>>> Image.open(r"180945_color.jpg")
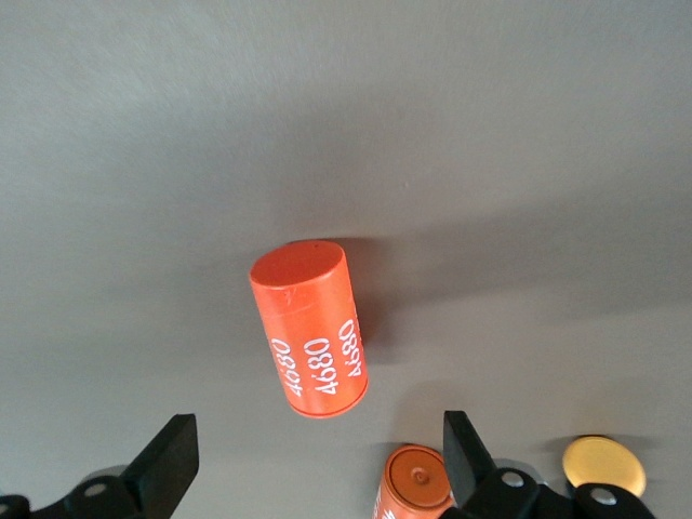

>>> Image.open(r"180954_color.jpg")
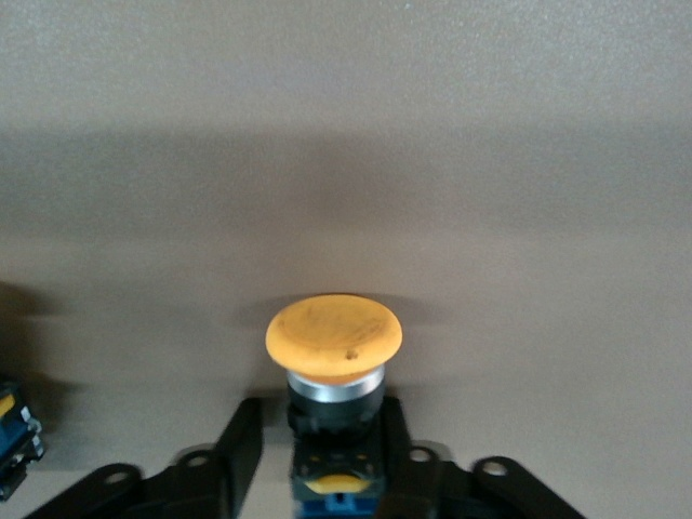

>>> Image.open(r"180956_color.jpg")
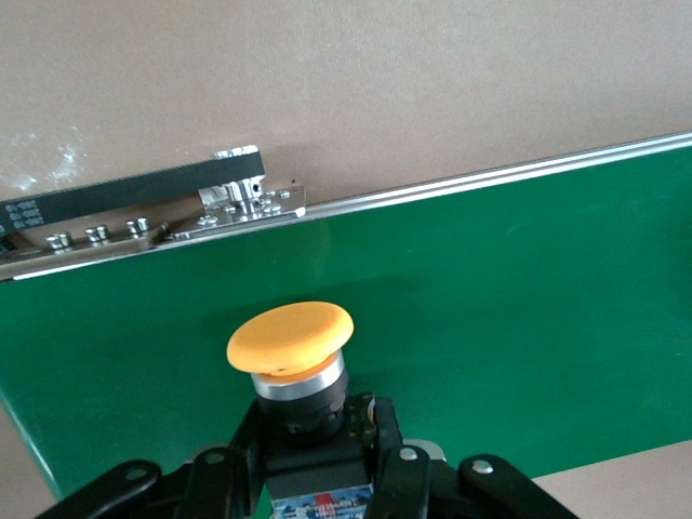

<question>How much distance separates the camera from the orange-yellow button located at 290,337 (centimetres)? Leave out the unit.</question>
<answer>12.0</answer>
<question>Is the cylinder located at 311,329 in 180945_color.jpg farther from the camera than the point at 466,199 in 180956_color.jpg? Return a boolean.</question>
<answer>True</answer>
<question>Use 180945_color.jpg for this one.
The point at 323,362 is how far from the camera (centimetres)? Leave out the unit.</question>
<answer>19.9</answer>
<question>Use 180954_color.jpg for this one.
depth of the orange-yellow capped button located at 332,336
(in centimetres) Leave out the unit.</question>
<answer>11.6</answer>
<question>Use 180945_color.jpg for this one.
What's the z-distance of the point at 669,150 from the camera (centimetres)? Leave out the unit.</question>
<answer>16.7</answer>
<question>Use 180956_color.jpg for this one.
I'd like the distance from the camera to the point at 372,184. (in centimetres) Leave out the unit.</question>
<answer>22.2</answer>
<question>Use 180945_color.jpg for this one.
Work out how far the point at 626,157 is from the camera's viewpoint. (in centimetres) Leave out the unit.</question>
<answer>17.1</answer>
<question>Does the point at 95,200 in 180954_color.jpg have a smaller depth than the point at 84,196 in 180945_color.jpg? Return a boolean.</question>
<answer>True</answer>
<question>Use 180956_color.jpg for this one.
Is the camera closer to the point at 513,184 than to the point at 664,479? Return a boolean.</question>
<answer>True</answer>
